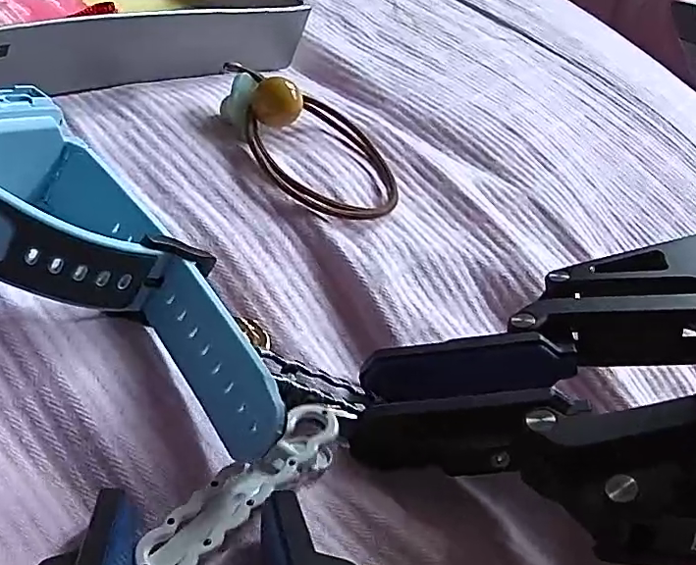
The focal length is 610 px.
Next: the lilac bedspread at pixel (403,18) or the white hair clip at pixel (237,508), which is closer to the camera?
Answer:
the white hair clip
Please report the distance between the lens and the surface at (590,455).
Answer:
roughly 0.117 metres
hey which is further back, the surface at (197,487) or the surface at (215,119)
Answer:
the surface at (215,119)
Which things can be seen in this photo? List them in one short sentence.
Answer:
There is a blue and black strap, a brown hair tie with a bead, a white chain-like clip, part of an open box and black gripper parts.
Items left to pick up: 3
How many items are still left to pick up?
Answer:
3 items
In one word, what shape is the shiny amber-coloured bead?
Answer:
Round
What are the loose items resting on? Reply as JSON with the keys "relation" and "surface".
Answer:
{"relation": "on", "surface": "lilac ribbed cloth"}
